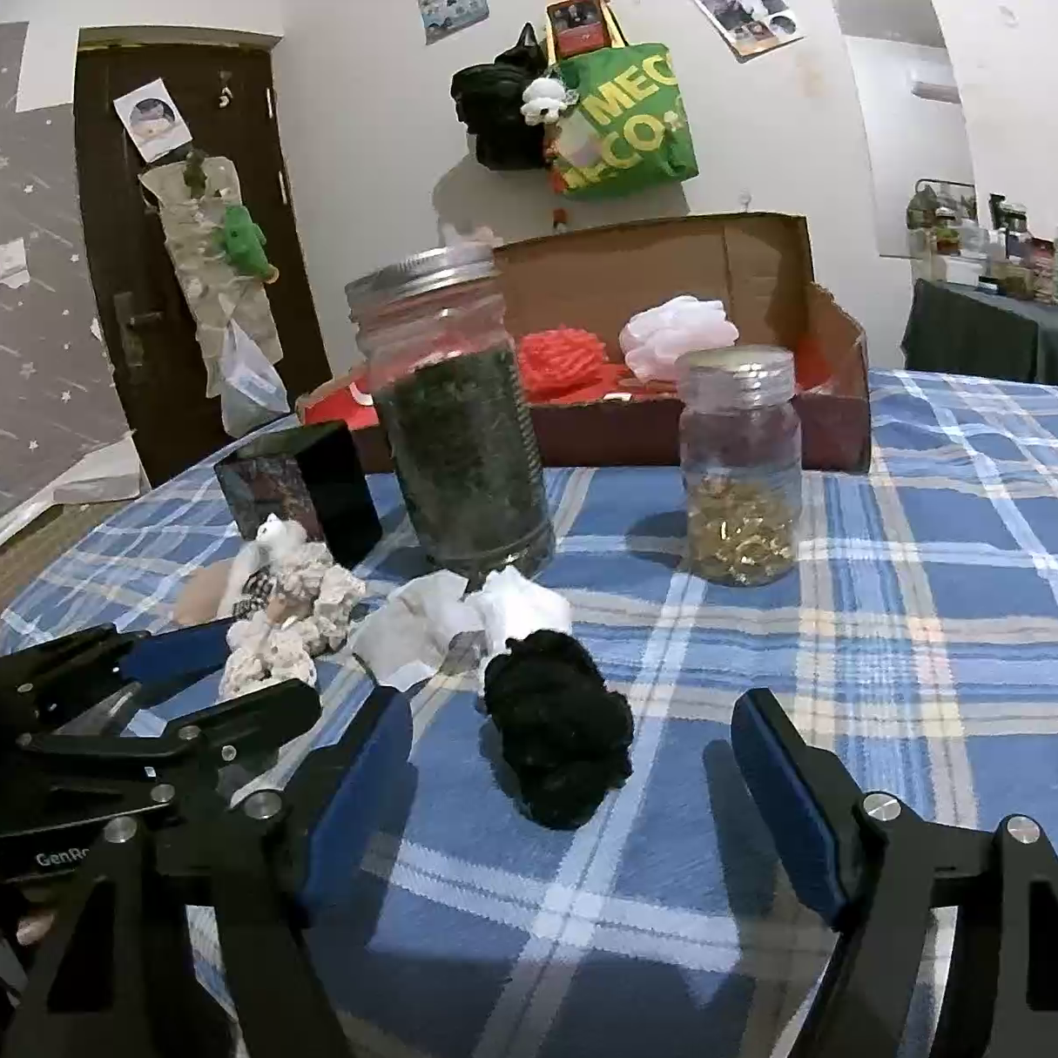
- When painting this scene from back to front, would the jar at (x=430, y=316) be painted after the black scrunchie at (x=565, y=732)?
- No.
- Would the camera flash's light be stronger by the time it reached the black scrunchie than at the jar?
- Yes.
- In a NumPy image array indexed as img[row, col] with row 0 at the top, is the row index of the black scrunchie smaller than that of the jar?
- No.
